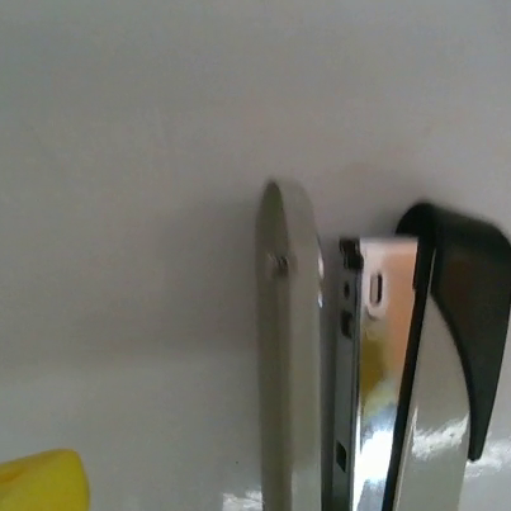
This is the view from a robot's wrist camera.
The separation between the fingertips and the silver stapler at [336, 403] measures 0.041 m.
